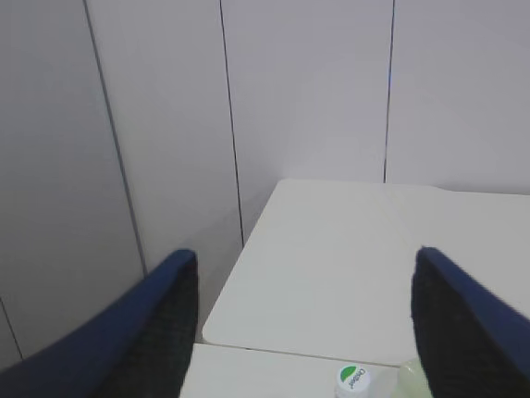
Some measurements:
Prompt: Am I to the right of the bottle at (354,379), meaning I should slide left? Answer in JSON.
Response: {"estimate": false}

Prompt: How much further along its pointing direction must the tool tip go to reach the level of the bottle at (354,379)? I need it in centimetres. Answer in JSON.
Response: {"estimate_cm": 21.7}

